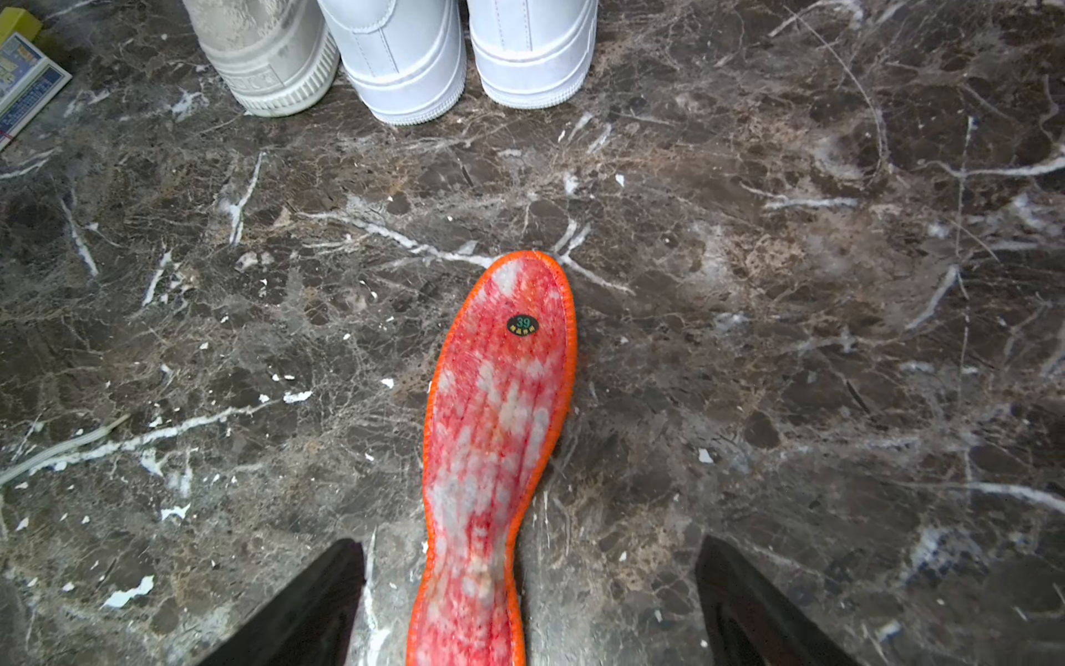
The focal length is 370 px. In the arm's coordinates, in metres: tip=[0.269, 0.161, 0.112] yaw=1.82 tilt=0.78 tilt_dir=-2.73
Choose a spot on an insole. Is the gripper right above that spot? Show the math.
Insole: at (501, 392)
Spot straight below the gripper: (560, 512)
Error right in the image ≈ -0.028 m
Error up in the image ≈ 0.056 m
Image right, in the arm's axes = (cos(yaw), sin(yaw)) = (cos(1.82), sin(1.82)) = (-0.247, 0.969)
Image up, in the arm's axes = (-sin(yaw), cos(yaw)) = (-0.969, -0.247)
Move = error right × image right + error up × image up = -0.028 × (-0.247, 0.969) + 0.056 × (-0.969, -0.247) = (-0.047, -0.041) m
New position = tip + move = (0.269, 0.161) + (-0.047, -0.041) = (0.222, 0.120) m
Distance to move = √((-0.047)² + (-0.041)²) = 0.062 m
Lined up (within 0.02 m)? 0.062 ≥ 0.02, so no
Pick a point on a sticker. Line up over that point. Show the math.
Sticker: at (523, 324)
Spot straight below the gripper: (560, 512)
Error right in the image ≈ -0.018 m
Error up in the image ≈ 0.091 m
Image right, in the arm's axes = (cos(yaw), sin(yaw)) = (cos(1.82), sin(1.82)) = (-0.247, 0.969)
Image up, in the arm's axes = (-sin(yaw), cos(yaw)) = (-0.969, -0.247)
Move = error right × image right + error up × image up = -0.018 × (-0.247, 0.969) + 0.091 × (-0.969, -0.247) = (-0.084, -0.040) m
New position = tip + move = (0.269, 0.161) + (-0.084, -0.040) = (0.185, 0.121) m
Distance to move = √((-0.084)² + (-0.040)²) = 0.093 m
Lined up before moving (within 0.02 m)? 0.093 ≥ 0.02, so no
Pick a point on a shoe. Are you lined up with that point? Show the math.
Shoe: at (397, 38)
Spot straight below the gripper: (560, 512)
Error right in the image ≈ -0.081 m
Error up in the image ≈ 0.235 m
Image right, in the arm's axes = (cos(yaw), sin(yaw)) = (cos(1.82), sin(1.82)) = (-0.247, 0.969)
Image up, in the arm's axes = (-sin(yaw), cos(yaw)) = (-0.969, -0.247)
Move = error right × image right + error up × image up = -0.081 × (-0.247, 0.969) + 0.235 × (-0.969, -0.247) = (-0.208, -0.137) m
New position = tip + move = (0.269, 0.161) + (-0.208, -0.137) = (0.061, 0.024) m
Distance to move = √((-0.208)² + (-0.137)²) = 0.249 m
Lined up (within 0.02 m)? 0.249 ≥ 0.02, so no
